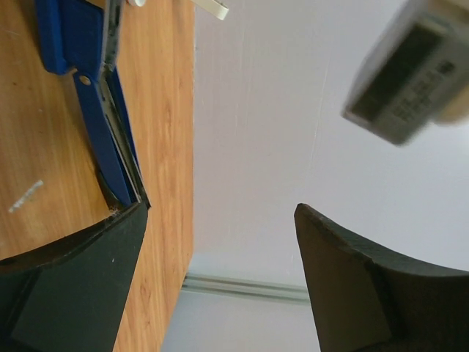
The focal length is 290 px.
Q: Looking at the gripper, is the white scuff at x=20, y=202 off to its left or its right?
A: Left for the white scuff at x=20, y=202.
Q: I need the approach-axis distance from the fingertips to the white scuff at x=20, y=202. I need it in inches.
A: About 0.2 in.
